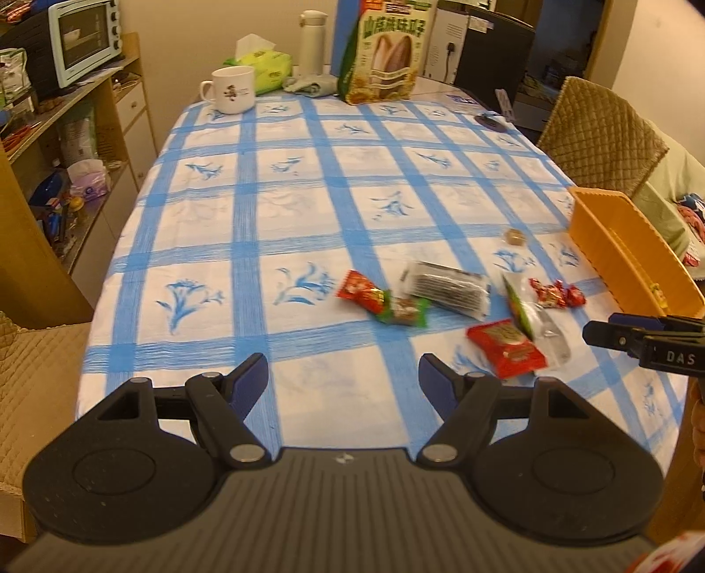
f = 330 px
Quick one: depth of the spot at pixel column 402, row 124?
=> approx. 58.4 cm
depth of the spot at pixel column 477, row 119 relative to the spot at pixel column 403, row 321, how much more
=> approx. 39.4 cm
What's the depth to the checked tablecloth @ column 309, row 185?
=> approx. 41.1 cm
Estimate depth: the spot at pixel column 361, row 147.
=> approx. 49.2 cm
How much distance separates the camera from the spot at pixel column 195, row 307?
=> approx. 27.6 cm
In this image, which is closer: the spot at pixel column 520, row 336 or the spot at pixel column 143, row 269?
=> the spot at pixel column 520, row 336
